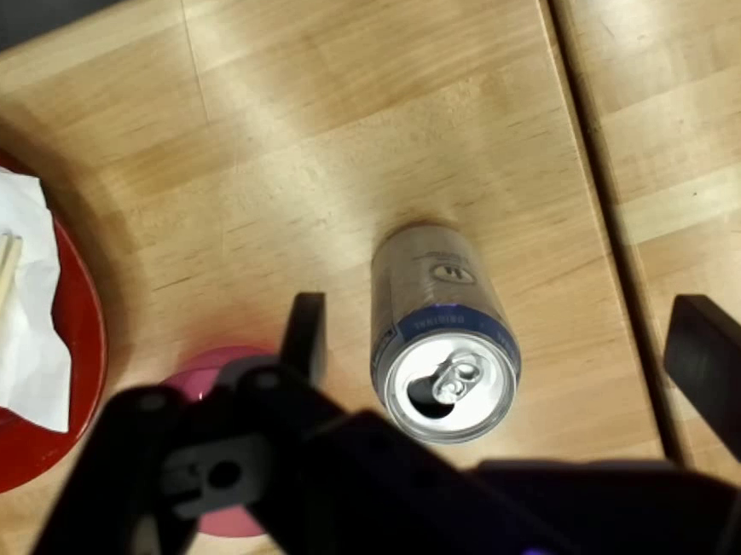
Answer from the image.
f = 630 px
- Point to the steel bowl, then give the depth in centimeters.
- This image doesn't seem to have a steel bowl in it.
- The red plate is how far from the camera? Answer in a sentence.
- It's 35.1 cm away.
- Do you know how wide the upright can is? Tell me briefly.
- Probably around 6.2 cm.
